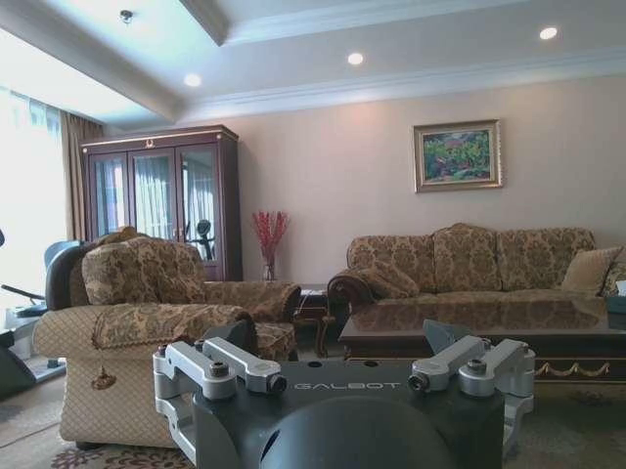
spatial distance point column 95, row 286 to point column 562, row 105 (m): 3.93
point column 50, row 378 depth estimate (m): 2.79
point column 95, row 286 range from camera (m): 1.71
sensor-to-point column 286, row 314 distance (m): 2.35
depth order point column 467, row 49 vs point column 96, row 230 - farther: point column 96, row 230
